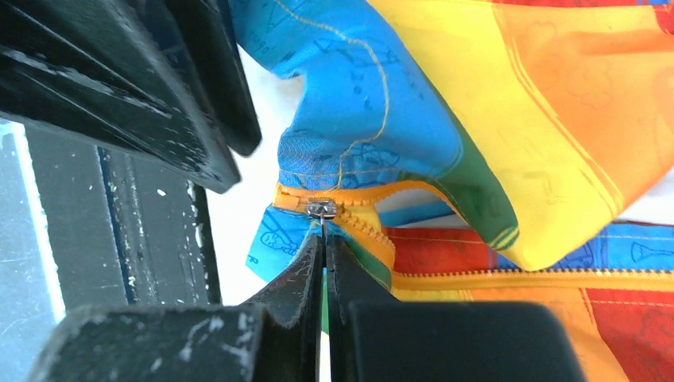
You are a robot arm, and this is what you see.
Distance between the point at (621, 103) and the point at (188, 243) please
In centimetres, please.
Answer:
24.4
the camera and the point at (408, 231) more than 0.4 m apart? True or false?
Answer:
false
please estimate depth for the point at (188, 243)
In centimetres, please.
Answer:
23.5
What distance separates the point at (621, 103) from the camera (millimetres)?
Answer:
128
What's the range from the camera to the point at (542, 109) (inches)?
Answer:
5.5
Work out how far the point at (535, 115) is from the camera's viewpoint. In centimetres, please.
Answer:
14.1
